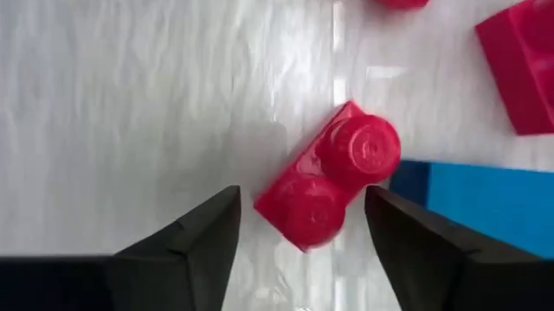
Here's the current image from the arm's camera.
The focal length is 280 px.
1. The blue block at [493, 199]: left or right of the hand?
Right, judging by the image.
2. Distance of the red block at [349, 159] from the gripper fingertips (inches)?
Looks like 1.0 inches.
